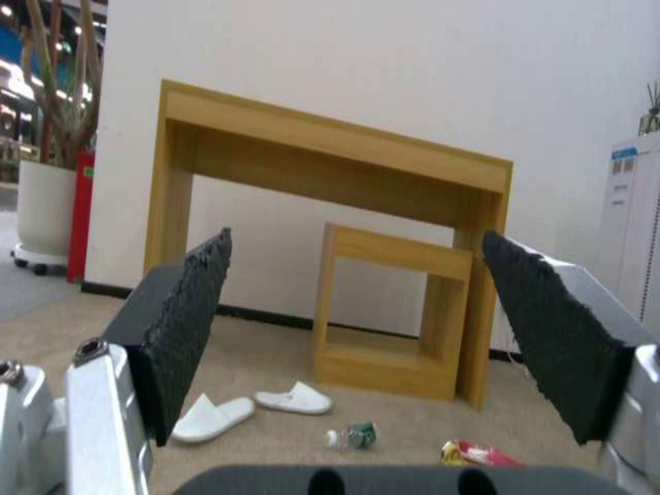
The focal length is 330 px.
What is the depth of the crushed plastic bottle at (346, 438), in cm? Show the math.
Physical size ≈ 15.1 cm
Opposite edges: (325, 442), (376, 434)
Size in pixels = √((376 - 325)² + (442 - 434)²) = 52 px
Distance = focal length · physical size / size in pixels = 330 · 15.1 / 52 = 95.8 cm
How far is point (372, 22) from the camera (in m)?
1.85
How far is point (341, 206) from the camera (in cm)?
189.4
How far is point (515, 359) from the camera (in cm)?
198.9
